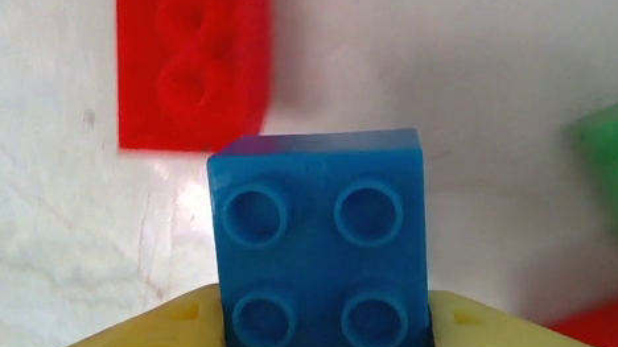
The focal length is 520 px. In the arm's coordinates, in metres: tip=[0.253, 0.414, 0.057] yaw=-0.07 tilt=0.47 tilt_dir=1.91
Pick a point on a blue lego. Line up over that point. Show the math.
Blue lego: pixel (320, 252)
Going straight down, the gripper lands at: (329, 318)
Error right in the image ≈ 0.003 m
Error up in the image ≈ 0.017 m
Image right, in the arm's axes = (cos(yaw), sin(yaw)) = (cos(-0.07), sin(-0.07)) = (0.998, -0.070)
Image up, in the arm's axes = (-sin(yaw), cos(yaw)) = (0.070, 0.998)
Move = error right * image right + error up * image up = 0.003 * (0.998, -0.070) + 0.017 * (0.070, 0.998) = (0.004, 0.017) m
Goal = tip + move = (0.253, 0.414) + (0.004, 0.017) = (0.257, 0.431) m
Distance to move = sqrt(0.004^2 + 0.017^2) = 0.017 m
Lined up already (within 0.02 m)? 0.017 < 0.02, so yes
